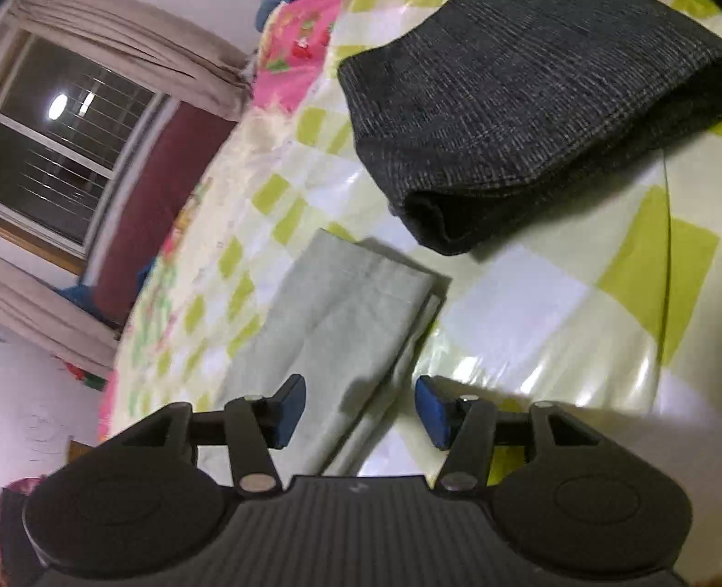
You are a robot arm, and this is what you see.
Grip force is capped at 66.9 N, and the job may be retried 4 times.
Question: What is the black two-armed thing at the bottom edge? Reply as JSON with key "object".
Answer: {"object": "gripper"}

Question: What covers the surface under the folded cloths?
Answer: It is covered with a shiny, checked sheet in green and white.

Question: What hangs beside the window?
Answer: Curtains

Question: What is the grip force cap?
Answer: The grip force is capped at 66.9 N.

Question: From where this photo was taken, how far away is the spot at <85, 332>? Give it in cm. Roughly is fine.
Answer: 181

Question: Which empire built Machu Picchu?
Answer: The Inca Empire

